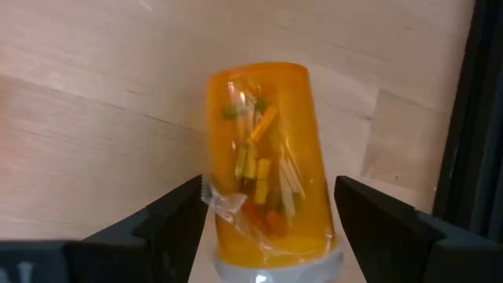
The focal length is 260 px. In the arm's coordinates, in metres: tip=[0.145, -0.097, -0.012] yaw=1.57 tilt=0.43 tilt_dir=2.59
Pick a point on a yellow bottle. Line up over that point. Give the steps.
Yellow bottle: at (264, 141)
Spot straight below the gripper: (275, 184)
Offset right in the picture ≈ -0.012 m
Offset up in the picture ≈ 0.019 m
Picture right, in the arm's axes = (cos(yaw), sin(yaw)) = (cos(1.57), sin(1.57)) = (0.001, 1.000)
Picture up, in the arm's axes = (-sin(yaw), cos(yaw)) = (-1.000, 0.001)
Move = offset right × picture right + offset up × picture up = -0.012 × (0.001, 1.000) + 0.019 × (-1.000, 0.001) = (-0.019, -0.012) m
New position = tip + move = (0.145, -0.097) + (-0.019, -0.012) = (0.126, -0.109) m
Length of the move = √((-0.019)² + (-0.012)²) = 0.022 m
Lined up before moving (within 0.02 m)? 0.022 ≥ 0.02, so no
